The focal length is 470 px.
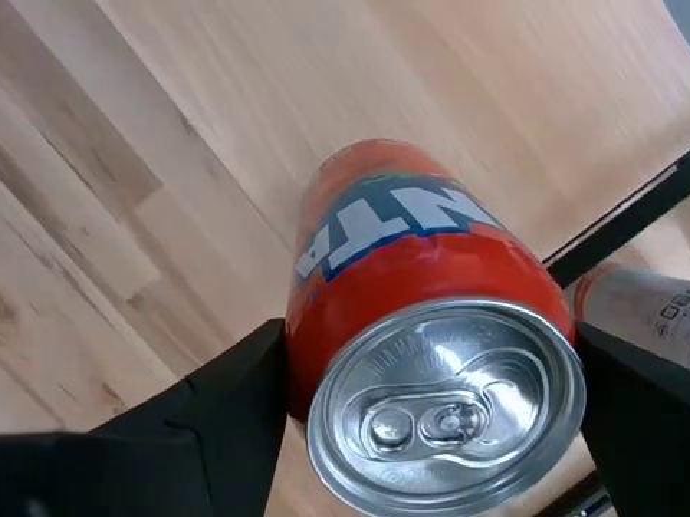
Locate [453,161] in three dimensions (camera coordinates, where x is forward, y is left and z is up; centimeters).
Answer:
(19.7, -4.7, 4.2)

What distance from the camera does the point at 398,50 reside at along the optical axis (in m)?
0.192

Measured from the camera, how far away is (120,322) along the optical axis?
1.201 ft

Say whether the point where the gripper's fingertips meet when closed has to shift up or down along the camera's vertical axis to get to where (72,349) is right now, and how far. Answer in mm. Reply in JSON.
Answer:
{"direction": "down", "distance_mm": 50}

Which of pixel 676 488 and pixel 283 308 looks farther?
pixel 283 308

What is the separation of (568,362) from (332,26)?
0.166 m

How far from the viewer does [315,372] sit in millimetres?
79

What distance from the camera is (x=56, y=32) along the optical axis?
34.1cm

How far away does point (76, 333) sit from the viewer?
1.209ft

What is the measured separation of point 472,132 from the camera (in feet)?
0.639

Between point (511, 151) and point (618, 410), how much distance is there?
14.0 centimetres

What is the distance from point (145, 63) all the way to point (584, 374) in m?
0.352

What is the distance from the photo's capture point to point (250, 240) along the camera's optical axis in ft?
1.163

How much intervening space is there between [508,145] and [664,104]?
0.072 metres

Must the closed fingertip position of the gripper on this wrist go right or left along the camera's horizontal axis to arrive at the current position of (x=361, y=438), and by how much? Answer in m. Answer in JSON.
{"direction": "left", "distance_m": 0.019}

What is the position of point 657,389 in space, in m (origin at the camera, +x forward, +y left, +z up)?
(0.068, -0.049, -0.021)

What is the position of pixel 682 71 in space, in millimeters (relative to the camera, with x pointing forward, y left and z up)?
(187, -147, 82)

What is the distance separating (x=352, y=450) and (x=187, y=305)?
304 millimetres

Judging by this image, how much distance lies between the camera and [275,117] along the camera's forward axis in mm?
198

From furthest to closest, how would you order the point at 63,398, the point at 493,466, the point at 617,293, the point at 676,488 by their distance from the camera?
1. the point at 63,398
2. the point at 617,293
3. the point at 493,466
4. the point at 676,488

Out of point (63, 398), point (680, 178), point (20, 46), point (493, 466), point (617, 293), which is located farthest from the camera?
point (63, 398)

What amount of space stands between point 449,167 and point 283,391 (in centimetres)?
13.4

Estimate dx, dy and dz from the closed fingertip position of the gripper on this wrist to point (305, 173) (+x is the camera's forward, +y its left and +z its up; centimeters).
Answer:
(9.3, 3.8, 5.5)

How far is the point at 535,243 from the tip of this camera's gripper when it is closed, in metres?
0.115

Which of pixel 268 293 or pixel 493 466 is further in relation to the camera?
pixel 268 293

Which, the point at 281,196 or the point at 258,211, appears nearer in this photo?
the point at 281,196

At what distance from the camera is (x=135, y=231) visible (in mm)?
357
